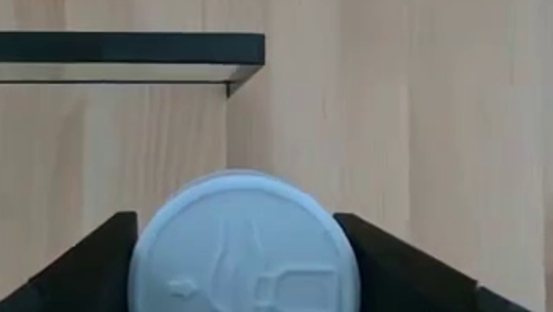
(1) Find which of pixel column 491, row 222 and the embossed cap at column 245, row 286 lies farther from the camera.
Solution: pixel column 491, row 222
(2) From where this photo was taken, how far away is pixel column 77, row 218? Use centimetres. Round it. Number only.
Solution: 31
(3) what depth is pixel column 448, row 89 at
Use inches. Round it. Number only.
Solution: 16
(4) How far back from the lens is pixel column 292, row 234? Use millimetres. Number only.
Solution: 90
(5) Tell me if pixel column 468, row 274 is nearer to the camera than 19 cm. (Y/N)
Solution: N.
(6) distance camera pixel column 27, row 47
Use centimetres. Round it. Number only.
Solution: 18
